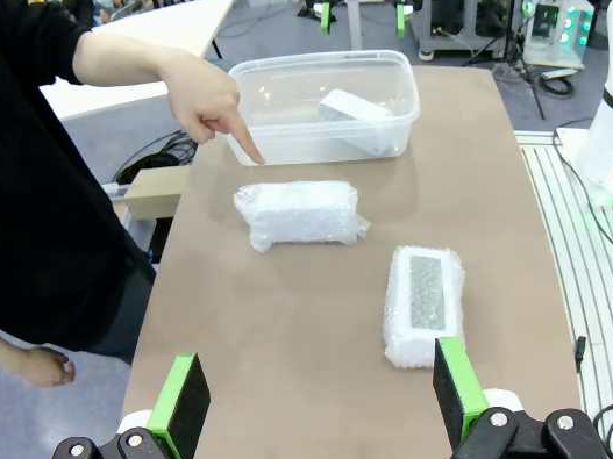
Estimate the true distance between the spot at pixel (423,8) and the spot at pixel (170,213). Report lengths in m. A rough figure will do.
About 1.84m
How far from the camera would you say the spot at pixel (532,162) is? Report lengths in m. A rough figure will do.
About 0.84m
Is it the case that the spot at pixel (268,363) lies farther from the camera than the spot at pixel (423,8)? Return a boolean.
False
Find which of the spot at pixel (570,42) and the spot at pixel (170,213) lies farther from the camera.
The spot at pixel (570,42)
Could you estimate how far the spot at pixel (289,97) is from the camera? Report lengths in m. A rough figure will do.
About 0.80m
